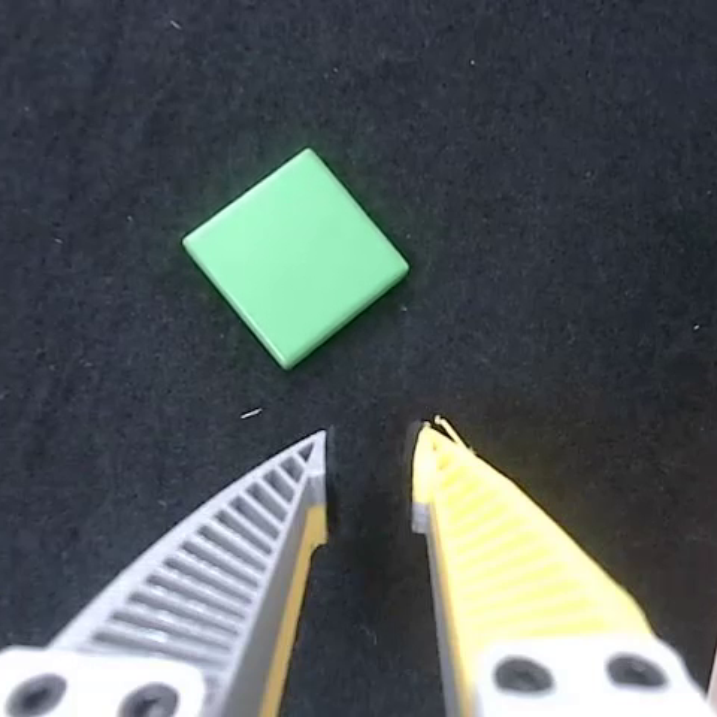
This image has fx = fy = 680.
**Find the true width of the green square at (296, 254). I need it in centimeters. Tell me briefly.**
3.4 centimetres or so.

